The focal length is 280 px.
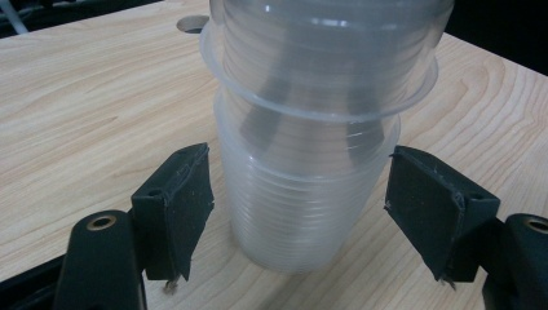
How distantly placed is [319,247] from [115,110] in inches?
7.98

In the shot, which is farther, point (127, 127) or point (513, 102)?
point (513, 102)

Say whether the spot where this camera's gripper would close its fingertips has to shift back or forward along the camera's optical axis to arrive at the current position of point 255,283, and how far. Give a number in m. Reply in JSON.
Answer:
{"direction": "forward", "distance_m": 0.039}

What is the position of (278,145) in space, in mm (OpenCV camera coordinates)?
(1, -3, 88)

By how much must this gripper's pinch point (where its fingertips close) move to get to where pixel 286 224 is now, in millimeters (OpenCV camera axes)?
(-5, 21, 1)

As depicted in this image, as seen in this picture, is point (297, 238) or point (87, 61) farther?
point (87, 61)

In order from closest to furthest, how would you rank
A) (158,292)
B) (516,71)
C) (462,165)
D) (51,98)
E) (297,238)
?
(297,238), (158,292), (462,165), (51,98), (516,71)

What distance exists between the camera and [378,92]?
0.254 ft

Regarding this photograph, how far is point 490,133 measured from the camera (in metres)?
0.242

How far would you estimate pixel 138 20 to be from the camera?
0.341 meters

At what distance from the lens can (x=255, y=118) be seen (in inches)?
3.43

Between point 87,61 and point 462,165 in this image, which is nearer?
point 462,165

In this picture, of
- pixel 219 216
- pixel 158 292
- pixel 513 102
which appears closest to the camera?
pixel 158 292

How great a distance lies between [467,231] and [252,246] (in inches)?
3.90

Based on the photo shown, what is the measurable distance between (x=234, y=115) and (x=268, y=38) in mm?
31

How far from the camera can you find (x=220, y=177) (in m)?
0.197

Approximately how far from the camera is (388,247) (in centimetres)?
17.0

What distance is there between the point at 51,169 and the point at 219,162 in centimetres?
11.6

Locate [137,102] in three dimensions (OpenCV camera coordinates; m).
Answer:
(-0.119, -0.046, 0.243)

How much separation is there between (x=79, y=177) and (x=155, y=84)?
110 millimetres

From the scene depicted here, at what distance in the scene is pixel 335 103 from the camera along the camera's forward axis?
78 millimetres

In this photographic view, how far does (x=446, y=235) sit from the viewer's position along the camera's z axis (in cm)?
7.4

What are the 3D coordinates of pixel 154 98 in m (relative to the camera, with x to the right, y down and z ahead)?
(-0.106, -0.050, 0.248)

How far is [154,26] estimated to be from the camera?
0.334 metres

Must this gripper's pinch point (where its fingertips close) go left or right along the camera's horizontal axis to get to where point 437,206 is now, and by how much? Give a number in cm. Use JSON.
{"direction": "right", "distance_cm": 3.6}

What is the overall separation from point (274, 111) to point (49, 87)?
10.59 inches

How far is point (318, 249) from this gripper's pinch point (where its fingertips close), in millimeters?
47
